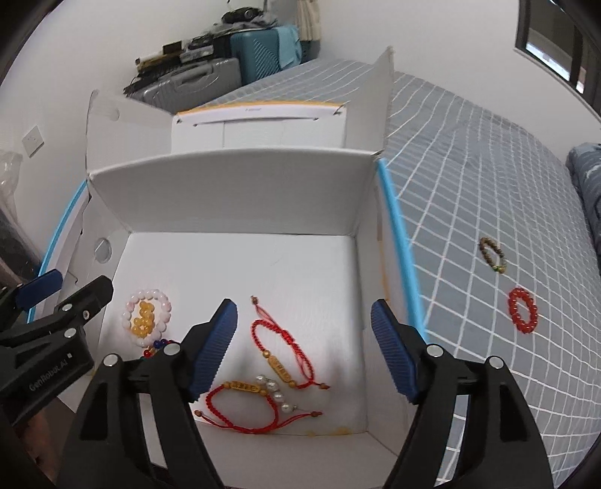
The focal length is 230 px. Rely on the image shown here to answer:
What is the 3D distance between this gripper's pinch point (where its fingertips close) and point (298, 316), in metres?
0.10

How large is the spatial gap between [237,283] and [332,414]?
16.4cm

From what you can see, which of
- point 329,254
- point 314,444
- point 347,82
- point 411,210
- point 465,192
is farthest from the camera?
point 347,82

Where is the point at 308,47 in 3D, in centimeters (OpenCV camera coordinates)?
(1.2, -107.7, 92.8)

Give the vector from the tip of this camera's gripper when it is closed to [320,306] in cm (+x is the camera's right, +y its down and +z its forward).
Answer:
(1.3, 2.5, 9.9)

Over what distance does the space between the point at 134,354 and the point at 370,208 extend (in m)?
0.30

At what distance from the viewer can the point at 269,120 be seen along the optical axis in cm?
37.1

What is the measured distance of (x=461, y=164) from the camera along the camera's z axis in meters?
0.45

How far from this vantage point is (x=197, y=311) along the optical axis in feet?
0.72

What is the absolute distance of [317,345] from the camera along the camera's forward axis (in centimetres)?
20.6

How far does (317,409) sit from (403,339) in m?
0.15

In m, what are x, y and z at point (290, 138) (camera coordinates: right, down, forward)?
(-0.029, -0.188, 0.380)

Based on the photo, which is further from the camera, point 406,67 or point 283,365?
point 406,67

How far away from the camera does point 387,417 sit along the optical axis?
12.3cm

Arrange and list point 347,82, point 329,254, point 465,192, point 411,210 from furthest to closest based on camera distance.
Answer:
point 347,82 → point 465,192 → point 411,210 → point 329,254

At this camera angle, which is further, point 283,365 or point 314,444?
point 283,365

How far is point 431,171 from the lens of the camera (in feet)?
1.35

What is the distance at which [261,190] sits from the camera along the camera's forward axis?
214 millimetres

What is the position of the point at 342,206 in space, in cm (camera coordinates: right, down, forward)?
(3.6, -3.9, 23.1)

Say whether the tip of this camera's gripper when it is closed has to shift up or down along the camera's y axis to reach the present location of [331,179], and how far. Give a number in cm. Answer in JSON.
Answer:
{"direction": "up", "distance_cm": 9.5}

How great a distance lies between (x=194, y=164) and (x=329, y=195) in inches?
5.17

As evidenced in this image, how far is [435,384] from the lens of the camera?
0.05 m

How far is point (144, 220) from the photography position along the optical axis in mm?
249

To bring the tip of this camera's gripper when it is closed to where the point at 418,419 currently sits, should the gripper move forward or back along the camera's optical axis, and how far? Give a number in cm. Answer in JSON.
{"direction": "back", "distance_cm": 8.5}

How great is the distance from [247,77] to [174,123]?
2.035ft

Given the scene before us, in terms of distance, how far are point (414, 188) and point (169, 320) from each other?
412 millimetres

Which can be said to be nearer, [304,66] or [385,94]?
[385,94]
